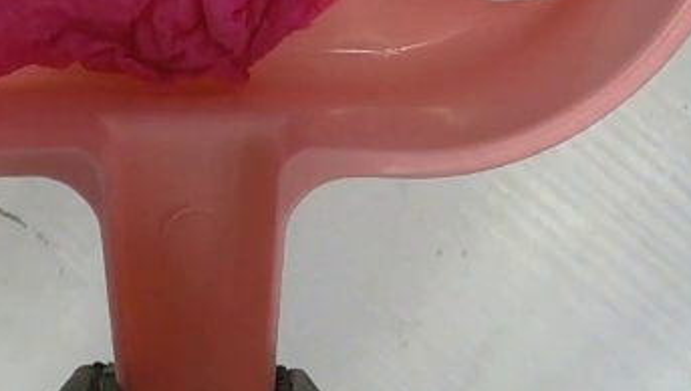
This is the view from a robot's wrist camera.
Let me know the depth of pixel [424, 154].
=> 125 mm
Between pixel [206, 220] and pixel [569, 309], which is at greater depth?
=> Pixel [569, 309]
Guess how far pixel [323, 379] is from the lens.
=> 288 mm
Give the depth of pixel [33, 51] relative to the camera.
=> 122 mm
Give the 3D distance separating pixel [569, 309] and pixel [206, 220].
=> 184 mm
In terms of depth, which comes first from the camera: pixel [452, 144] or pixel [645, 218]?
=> Pixel [452, 144]
